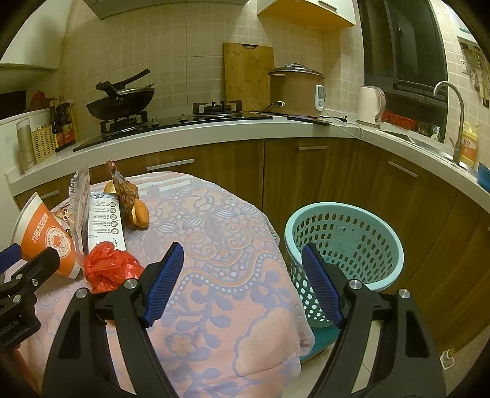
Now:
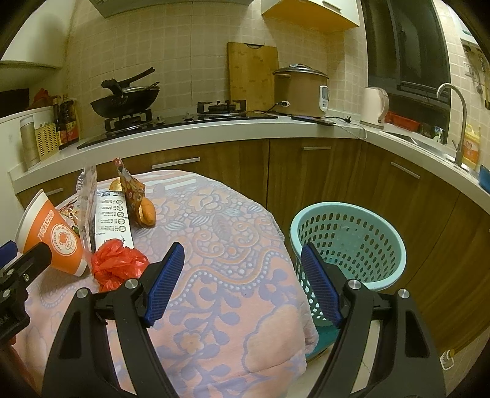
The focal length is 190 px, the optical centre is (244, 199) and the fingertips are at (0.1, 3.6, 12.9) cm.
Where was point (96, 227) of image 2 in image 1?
[89, 229]
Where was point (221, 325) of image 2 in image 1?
[212, 328]
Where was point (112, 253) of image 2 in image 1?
[103, 255]
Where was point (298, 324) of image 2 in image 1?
[291, 326]
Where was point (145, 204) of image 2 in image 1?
[138, 207]
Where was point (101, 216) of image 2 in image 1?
[94, 219]
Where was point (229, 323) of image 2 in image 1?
[221, 326]
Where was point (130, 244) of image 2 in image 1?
[122, 246]
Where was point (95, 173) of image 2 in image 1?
[88, 175]
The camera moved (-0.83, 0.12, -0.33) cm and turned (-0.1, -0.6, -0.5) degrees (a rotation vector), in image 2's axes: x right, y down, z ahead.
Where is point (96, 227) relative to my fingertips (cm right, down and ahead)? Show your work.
Same point in image 1: (89, 229)
Lens distortion: too large to triangulate
Depth ≈ 19.2 cm
Right of the camera ≈ -19.6 cm
Down from the camera ≈ 3.6 cm
From the fingertips = (right, down, depth) - fingertips = (-19.6, 3.6, 19.2) - (0.1, 3.6, 12.9) = (-19.7, 0.0, 6.3) cm
Is that point where the fingertips would close? no
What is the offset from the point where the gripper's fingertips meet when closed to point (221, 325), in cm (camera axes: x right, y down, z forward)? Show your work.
Same point in image 1: (212, 328)
Lens distortion: too large to triangulate
Depth ≈ 16.0 cm
Right of the camera ≈ -2.3 cm
Down from the camera ≈ 12.8 cm
From the fingertips = (right, down, depth) - fingertips = (-2.3, 12.8, 16.0) - (0.1, 3.6, 12.9) = (-2.4, 9.2, 3.1) cm
Is that point where the fingertips would close? no
